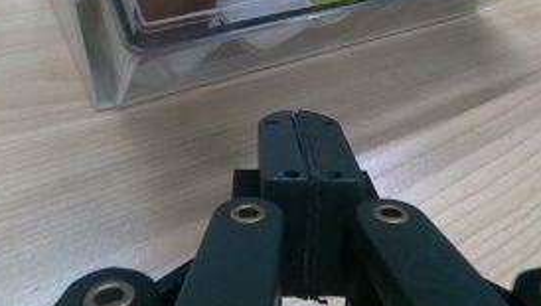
<question>Quick one: depth of the point at (139, 14)?</question>
<answer>4.5 inches</answer>
<question>The point at (324, 218) is it farther from camera than the point at (224, 46)? Return a boolean.</question>
<answer>false</answer>
<question>From the camera, how far is the point at (275, 279)?</question>
<answer>2.4 inches</answer>
<question>The point at (70, 113) — depth?</question>
<answer>7.5 inches</answer>
<question>Need depth of the point at (382, 141) from the camera.</question>
<answer>8.5 inches</answer>
